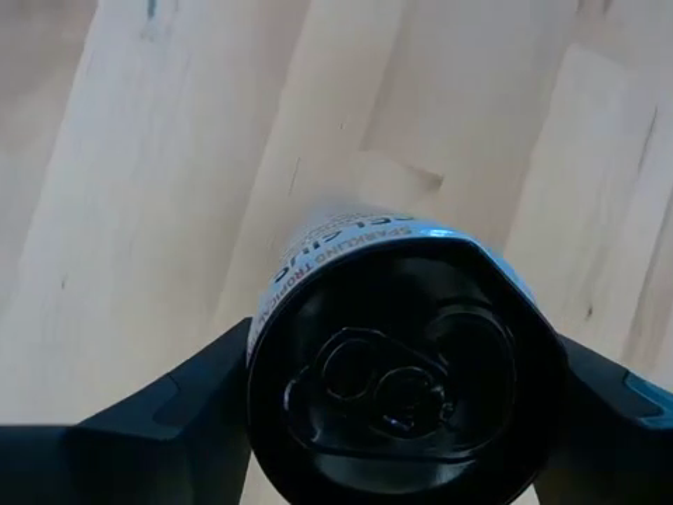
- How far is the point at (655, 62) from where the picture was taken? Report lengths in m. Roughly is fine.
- Roughly 0.27 meters.
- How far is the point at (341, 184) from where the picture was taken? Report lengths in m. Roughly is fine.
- Roughly 0.24 meters.
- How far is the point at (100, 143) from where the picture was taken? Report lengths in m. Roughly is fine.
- Roughly 0.21 meters.
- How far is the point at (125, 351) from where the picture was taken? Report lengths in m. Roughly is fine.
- Roughly 0.22 meters.
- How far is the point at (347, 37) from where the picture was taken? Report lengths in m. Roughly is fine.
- Roughly 0.23 meters.
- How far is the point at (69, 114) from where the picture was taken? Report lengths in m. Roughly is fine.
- Roughly 0.21 meters.
